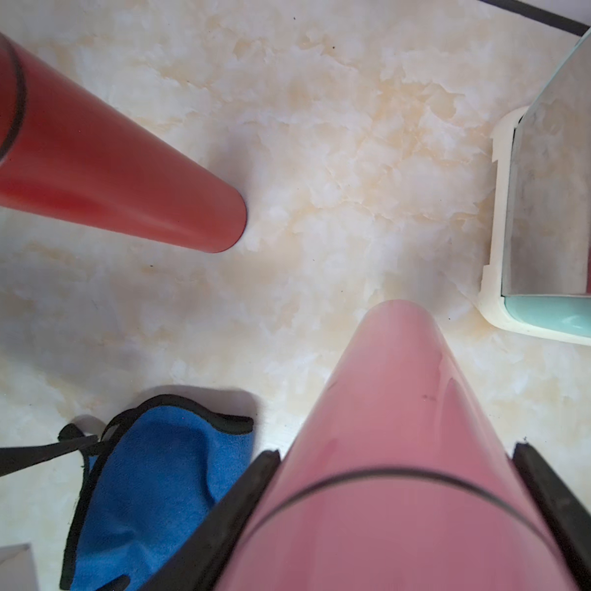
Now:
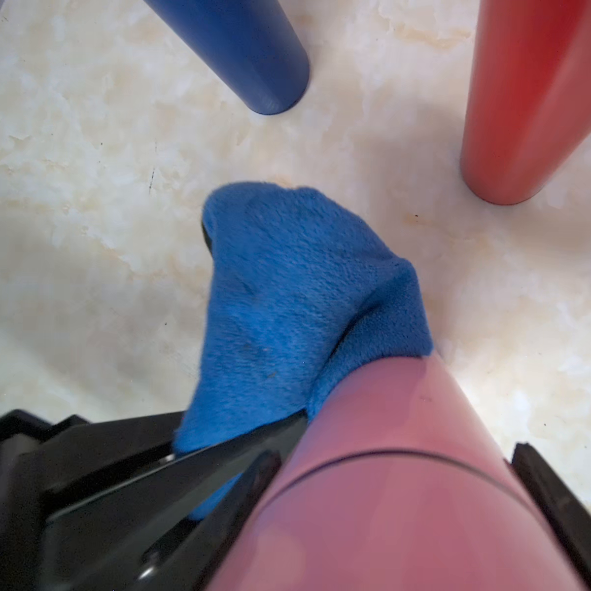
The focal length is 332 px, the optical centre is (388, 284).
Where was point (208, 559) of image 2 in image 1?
on the gripper
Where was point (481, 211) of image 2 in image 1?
[200, 259]
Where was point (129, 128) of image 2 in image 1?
out of view
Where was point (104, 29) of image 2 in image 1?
out of view
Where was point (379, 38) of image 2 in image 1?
hidden
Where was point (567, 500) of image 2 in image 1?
on the gripper
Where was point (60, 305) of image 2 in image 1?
out of view
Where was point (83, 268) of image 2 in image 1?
out of view
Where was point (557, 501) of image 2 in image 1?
on the gripper
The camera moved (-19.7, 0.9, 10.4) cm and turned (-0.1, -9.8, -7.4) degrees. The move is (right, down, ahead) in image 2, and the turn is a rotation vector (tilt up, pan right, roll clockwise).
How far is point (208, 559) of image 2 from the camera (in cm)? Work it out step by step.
Match in image 1: it moves with the camera, so can't triangulate
Estimated depth ≈ 6.7 cm
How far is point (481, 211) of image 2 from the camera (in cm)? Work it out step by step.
Match in image 1: (200, 259)
Lens distortion: small
With the camera's turn undone = (200, 259) rotated by (0.1, 9.8, 7.4) degrees = (273, 242)
Disparity in x = 273 − 481 = -208 px
Pixels from centre = 273 − 388 = -115 px
Depth = (focal length × move right − pixels from centre × move ahead) ÷ disparity = (332 × (-19.7) − (-115) × 10.4) ÷ (-208) = (-6540.4 − (-1196)) ÷ (-208) = -5344.4 ÷ (-208) = 25.7 cm
